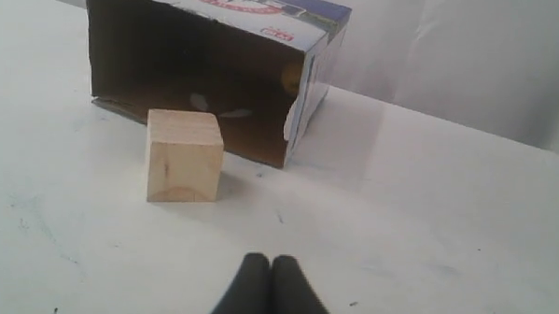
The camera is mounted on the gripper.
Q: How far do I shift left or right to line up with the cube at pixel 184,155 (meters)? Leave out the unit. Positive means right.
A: -0.07
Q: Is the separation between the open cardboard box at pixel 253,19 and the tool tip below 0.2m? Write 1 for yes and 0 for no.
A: 0
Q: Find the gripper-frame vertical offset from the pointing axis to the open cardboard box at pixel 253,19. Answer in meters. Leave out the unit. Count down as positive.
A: -0.05
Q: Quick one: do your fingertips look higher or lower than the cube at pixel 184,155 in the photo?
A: lower
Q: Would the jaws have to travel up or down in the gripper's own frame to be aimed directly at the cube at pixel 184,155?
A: down
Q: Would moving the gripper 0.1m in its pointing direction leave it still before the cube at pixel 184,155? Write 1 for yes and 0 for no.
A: 1
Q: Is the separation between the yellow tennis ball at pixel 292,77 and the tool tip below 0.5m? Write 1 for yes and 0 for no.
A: 1
